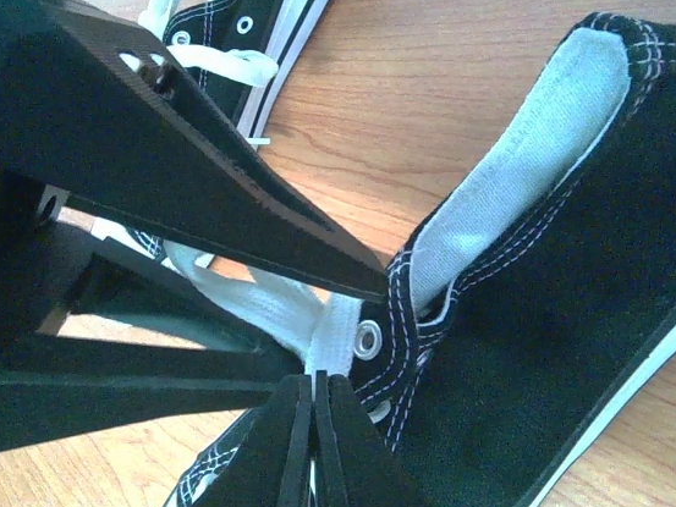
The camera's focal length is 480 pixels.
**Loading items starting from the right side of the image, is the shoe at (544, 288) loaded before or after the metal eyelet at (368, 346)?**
Before

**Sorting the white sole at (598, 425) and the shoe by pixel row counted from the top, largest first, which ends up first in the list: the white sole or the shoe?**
The white sole

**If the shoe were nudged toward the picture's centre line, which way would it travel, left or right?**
Left

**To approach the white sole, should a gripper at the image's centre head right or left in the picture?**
Right

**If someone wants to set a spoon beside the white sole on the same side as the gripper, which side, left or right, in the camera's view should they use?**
Left

